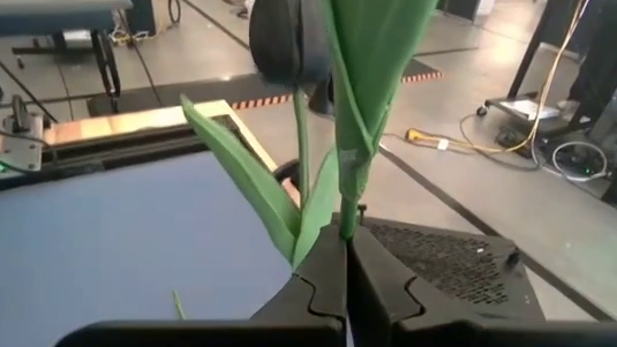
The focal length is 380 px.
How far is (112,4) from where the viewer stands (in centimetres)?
84.4

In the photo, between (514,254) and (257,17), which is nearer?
(257,17)

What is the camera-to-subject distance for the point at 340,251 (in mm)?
86

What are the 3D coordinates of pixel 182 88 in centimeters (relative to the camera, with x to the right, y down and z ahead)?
(-95.6, -64.8, 284.3)

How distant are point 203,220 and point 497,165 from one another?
90.69 inches

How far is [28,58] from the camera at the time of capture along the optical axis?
286.9cm

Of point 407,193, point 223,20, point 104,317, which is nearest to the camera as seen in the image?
point 104,317

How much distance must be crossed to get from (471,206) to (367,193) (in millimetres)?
565

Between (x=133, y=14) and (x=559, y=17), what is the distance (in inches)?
136.16

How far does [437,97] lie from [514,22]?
117.19 inches

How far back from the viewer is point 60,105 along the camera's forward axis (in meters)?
2.332

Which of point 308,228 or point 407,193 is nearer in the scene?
point 308,228

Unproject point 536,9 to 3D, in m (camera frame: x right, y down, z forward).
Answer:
(3.235, -2.321, 5.279)

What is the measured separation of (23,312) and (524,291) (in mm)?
877

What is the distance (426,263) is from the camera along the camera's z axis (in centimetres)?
84.2

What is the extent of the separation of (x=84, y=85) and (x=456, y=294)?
9.011 ft

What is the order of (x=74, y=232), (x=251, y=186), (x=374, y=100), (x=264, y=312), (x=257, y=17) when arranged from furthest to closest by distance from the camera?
(x=74, y=232), (x=251, y=186), (x=257, y=17), (x=374, y=100), (x=264, y=312)

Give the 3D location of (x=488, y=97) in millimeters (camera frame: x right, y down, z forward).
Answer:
(1568, -663, 3247)

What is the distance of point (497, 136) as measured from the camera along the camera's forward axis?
105.28 inches

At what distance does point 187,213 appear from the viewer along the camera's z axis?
1.650 feet

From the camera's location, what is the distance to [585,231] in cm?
191.4

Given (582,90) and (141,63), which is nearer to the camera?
(582,90)

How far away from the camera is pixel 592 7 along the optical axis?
6.949 feet
